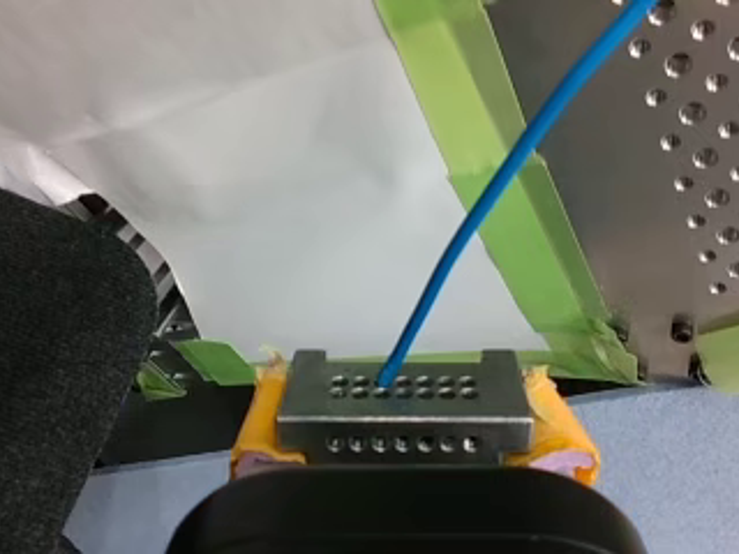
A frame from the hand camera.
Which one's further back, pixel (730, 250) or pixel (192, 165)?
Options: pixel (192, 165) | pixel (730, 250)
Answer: pixel (192, 165)
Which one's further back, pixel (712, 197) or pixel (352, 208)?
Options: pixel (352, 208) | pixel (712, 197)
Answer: pixel (352, 208)
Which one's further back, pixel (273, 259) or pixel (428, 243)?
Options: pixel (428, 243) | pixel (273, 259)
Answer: pixel (273, 259)
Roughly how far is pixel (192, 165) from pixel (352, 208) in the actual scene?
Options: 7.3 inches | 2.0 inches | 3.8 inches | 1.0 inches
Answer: 3.8 inches
